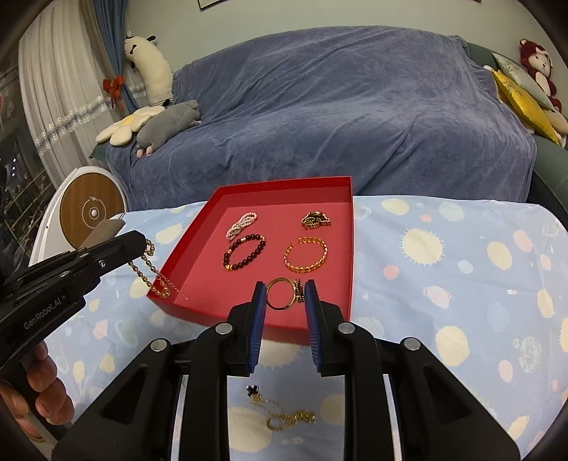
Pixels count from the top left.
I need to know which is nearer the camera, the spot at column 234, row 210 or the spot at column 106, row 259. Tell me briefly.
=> Closer: the spot at column 106, row 259
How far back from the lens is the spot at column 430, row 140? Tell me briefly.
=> About 587 mm from the camera.
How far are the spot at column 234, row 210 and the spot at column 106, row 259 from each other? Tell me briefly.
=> roughly 310 mm
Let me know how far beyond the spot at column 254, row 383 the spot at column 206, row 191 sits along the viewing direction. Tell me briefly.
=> Roughly 748 mm farther from the camera.
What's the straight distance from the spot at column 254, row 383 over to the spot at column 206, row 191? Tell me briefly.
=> roughly 877 mm
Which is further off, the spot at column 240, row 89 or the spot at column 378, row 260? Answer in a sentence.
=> The spot at column 240, row 89 is deeper.
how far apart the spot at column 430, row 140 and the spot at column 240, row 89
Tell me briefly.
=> Estimated: 1021 mm.
